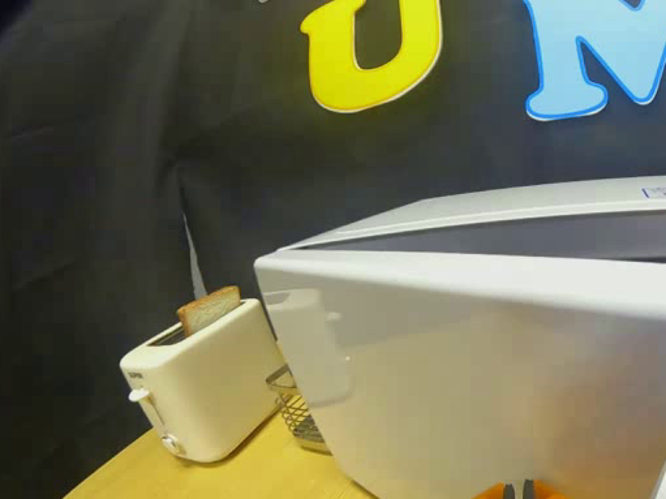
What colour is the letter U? The letter U is yellow.
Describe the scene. A white toaster with a slice of bread in it stands on a light wooden surface, next to a metal wire basket and a large glossy white object. Behind them hangs a dark backdrop decorated with big colourful letters.
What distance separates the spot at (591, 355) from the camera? About 0.094 m.
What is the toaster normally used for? Toasting bread
